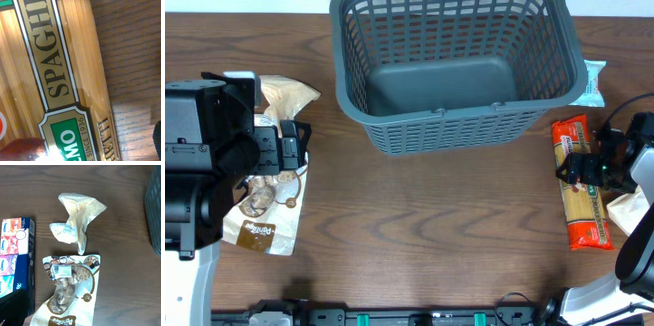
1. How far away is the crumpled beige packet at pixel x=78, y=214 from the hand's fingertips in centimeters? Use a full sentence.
Distance from the claw tips to the crumpled beige packet at pixel x=78, y=214 is estimated at 34.2 cm.
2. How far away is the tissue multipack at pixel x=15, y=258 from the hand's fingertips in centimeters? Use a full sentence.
Distance from the claw tips to the tissue multipack at pixel x=15, y=258 is estimated at 34.6 cm.
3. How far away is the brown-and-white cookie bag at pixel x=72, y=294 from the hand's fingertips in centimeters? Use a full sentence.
Distance from the claw tips to the brown-and-white cookie bag at pixel x=72, y=294 is estimated at 29.9 cm.
